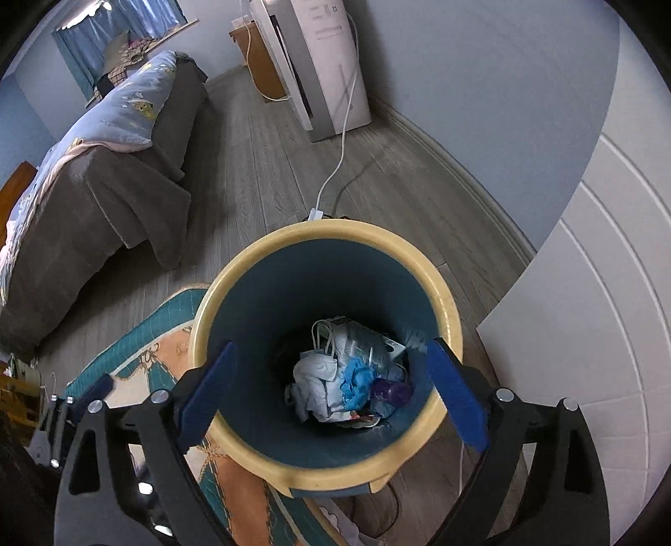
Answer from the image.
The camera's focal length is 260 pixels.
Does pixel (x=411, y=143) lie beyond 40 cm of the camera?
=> Yes.
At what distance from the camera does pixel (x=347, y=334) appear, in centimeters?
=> Approx. 35.8 cm.
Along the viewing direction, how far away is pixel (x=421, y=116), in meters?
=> Approx. 0.563 m.
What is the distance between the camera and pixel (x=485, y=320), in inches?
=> Approx. 14.1 in.
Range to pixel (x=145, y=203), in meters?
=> Approx. 0.570 m.
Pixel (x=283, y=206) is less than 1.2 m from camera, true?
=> Yes.
